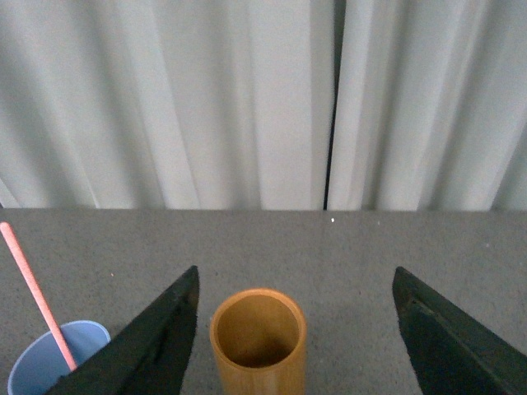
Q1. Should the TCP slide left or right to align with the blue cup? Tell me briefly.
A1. Easy: left.

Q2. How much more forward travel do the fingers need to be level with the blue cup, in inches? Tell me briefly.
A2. Close to 4.1 inches.

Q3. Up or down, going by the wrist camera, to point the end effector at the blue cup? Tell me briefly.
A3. Move the hand down.

